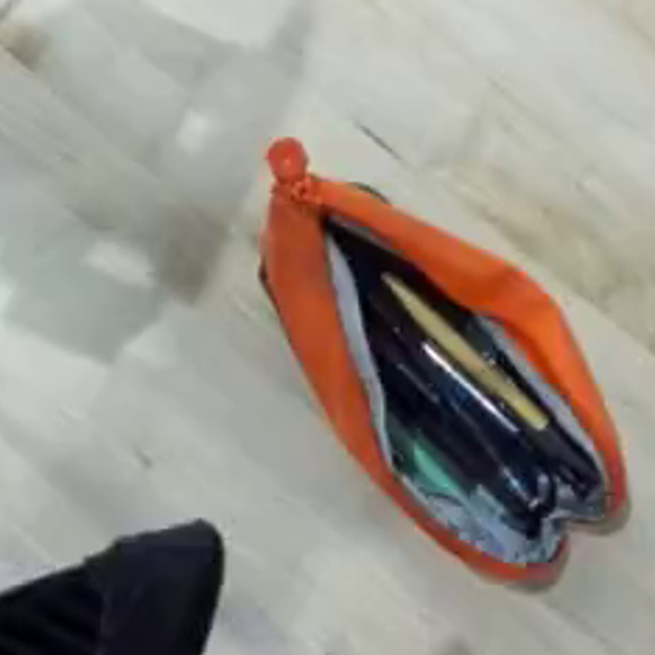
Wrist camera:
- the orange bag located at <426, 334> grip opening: 117 millimetres.
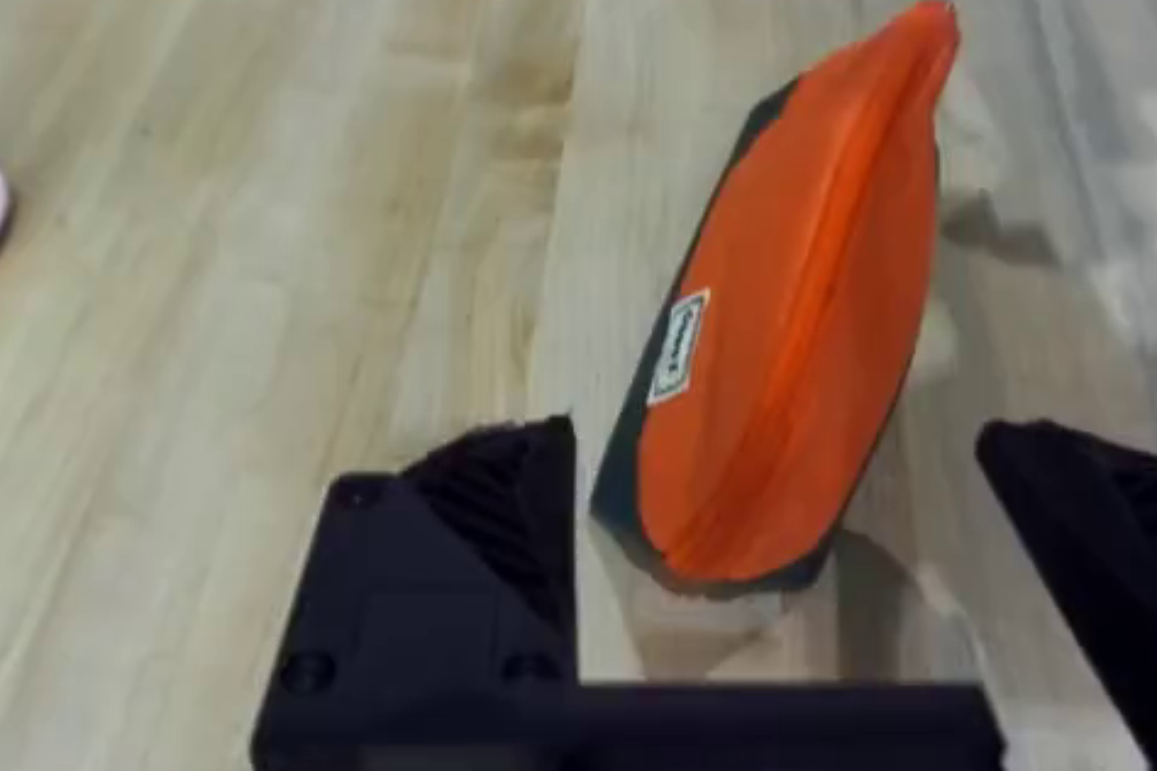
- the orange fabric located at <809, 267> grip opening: 80 millimetres.
